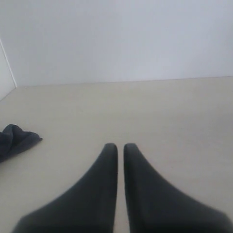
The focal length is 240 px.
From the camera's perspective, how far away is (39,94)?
669 millimetres

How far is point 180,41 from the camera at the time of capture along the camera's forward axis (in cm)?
59.9

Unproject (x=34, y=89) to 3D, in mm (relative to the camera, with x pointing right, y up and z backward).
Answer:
(-239, 79, -699)

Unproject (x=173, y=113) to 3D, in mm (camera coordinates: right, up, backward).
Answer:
(123, 7, -512)

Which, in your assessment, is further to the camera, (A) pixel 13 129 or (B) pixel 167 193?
(A) pixel 13 129

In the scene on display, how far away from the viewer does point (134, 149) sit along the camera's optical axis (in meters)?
0.105

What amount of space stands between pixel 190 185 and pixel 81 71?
0.454 metres

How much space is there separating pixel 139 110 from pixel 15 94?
14.56 inches

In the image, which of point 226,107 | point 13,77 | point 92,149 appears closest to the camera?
point 92,149

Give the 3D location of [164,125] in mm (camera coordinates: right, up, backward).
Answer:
(96, -18, -477)

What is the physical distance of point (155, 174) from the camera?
0.087 meters

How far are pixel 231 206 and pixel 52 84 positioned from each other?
56.5 cm

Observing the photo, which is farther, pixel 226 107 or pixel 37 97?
pixel 37 97

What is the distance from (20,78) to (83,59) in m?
0.207

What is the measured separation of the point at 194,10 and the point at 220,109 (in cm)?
24.2

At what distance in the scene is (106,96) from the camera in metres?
0.615

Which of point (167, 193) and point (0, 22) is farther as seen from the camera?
point (0, 22)

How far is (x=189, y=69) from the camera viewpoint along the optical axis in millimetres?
638

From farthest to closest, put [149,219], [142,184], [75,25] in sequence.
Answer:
[75,25] → [142,184] → [149,219]

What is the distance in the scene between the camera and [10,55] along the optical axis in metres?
0.681

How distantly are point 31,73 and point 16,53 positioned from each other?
0.065 metres

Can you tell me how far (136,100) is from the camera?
0.581m

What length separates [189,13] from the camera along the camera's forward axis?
22.04 inches
